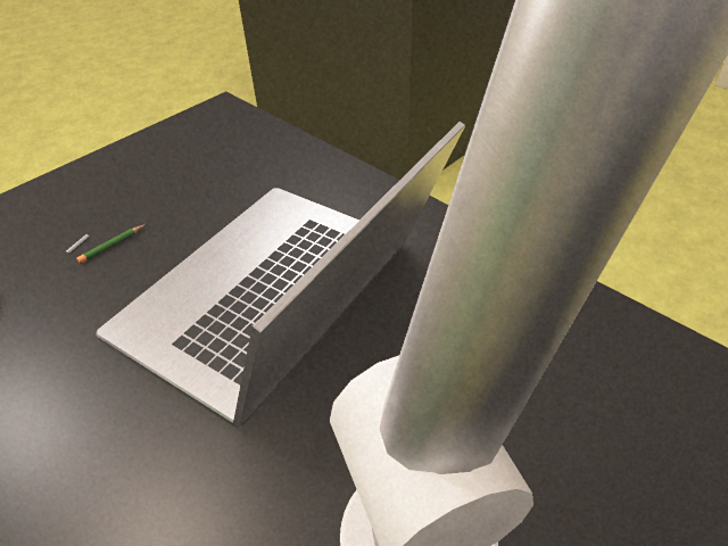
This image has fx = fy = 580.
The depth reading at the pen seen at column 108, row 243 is 80.2 centimeters.
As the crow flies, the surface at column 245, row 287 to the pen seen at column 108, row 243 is 22.4 centimeters.
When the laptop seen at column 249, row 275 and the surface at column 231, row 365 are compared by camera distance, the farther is the laptop seen at column 249, row 275.
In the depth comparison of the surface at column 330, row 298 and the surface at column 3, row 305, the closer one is the surface at column 330, row 298.
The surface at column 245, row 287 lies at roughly 72.8 centimeters from the camera.
